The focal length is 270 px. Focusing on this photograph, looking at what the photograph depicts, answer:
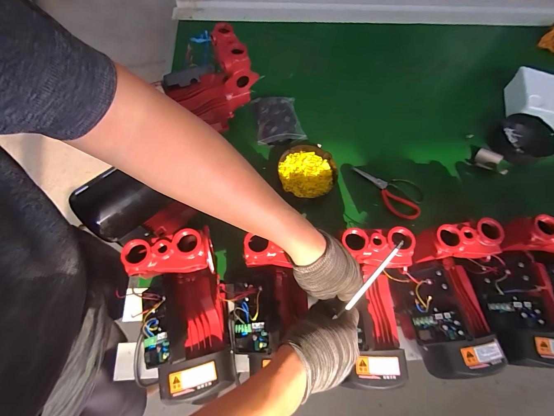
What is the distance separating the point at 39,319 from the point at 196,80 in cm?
54.5

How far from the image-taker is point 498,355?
430mm

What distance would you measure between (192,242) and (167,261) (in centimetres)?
5.5

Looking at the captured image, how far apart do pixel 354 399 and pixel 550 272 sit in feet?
3.05

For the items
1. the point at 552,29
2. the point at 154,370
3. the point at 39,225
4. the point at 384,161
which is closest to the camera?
the point at 39,225

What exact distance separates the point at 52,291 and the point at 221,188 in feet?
0.71

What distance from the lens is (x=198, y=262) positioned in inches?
15.92

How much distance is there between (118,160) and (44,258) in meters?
0.13

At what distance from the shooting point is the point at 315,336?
330mm

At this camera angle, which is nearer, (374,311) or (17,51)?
(17,51)

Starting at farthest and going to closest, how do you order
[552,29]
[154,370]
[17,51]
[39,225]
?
[552,29]
[154,370]
[39,225]
[17,51]

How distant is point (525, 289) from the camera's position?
1.547ft

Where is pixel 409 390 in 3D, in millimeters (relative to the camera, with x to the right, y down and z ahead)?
(532, 730, 1078)

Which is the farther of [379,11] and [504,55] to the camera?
[379,11]

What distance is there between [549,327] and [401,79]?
0.72m

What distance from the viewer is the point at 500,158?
685 millimetres

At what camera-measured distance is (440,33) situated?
0.88m

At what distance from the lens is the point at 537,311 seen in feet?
1.47

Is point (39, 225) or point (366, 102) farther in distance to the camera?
point (366, 102)

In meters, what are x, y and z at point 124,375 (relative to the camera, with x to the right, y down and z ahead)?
(-0.283, 0.310, 0.499)

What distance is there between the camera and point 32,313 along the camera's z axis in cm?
27.3

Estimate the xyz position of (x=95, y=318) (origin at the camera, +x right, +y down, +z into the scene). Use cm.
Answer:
(-28.5, 17.4, 42.2)

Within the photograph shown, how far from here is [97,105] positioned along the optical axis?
235 millimetres
